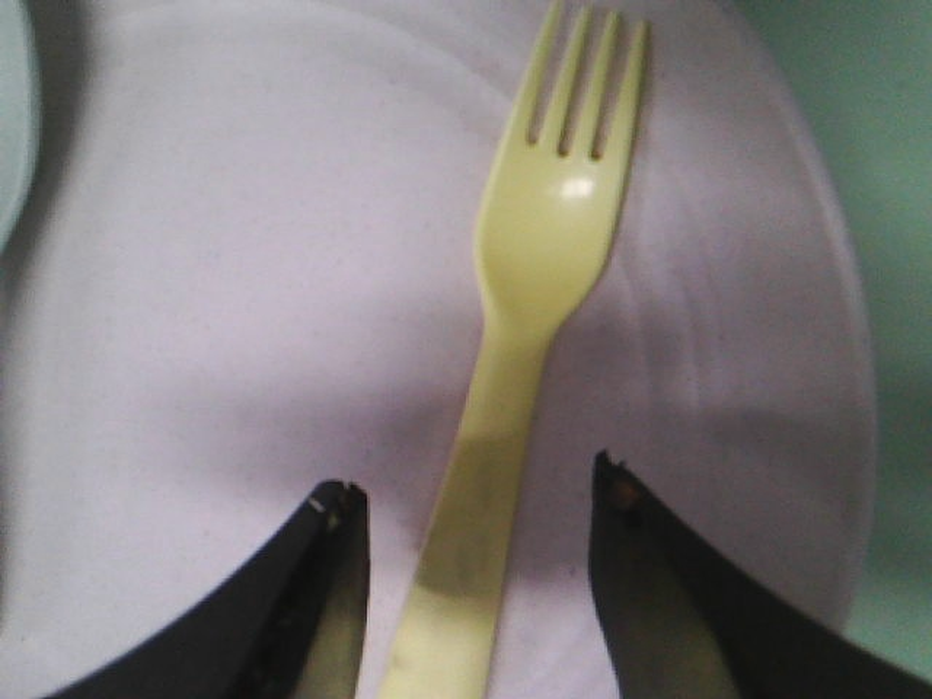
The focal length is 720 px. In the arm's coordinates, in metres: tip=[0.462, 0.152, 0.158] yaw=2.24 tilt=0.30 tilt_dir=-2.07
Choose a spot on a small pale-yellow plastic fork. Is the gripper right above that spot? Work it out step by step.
Small pale-yellow plastic fork: at (555, 190)
Going straight down, the gripper lands at: (493, 485)
Gap right in the picture: about 0.013 m
Gap up in the picture: about 0.056 m
Picture right, in the arm's axes = (cos(yaw), sin(yaw)) = (cos(2.24), sin(2.24)) = (-0.620, 0.784)
Picture up, in the arm's axes = (-sin(yaw), cos(yaw)) = (-0.784, -0.620)
Move = gap right * picture right + gap up * picture up = 0.013 * (-0.620, 0.784) + 0.056 * (-0.784, -0.620) = (-0.052, -0.025) m
Target = tip + move = (0.462, 0.152) + (-0.052, -0.025) = (0.410, 0.127) m
Distance to move = sqrt((-0.052)^2 + (-0.025)^2) = 0.058 m
Lined up (within 0.02 m)? 0.058 >= 0.02, so no
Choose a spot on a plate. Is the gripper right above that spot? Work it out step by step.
Plate: at (248, 321)
Going straight down, the gripper lands at: (493, 485)
Gap right in the picture: about -0.049 m
Gap up in the picture: about 0.033 m
Picture right, in the arm's axes = (cos(yaw), sin(yaw)) = (cos(2.24), sin(2.24)) = (-0.620, 0.784)
Picture up, in the arm's axes = (-sin(yaw), cos(yaw)) = (-0.784, -0.620)
Move = gap right * picture right + gap up * picture up = -0.049 * (-0.620, 0.784) + 0.033 * (-0.784, -0.620) = (0.005, -0.059) m
Target = tip + move = (0.462, 0.152) + (0.005, -0.059) = (0.467, 0.093) m
Distance to move = sqrt(0.005^2 + (-0.059)^2) = 0.059 m
Lined up (within 0.02 m)? 0.059 >= 0.02, so no
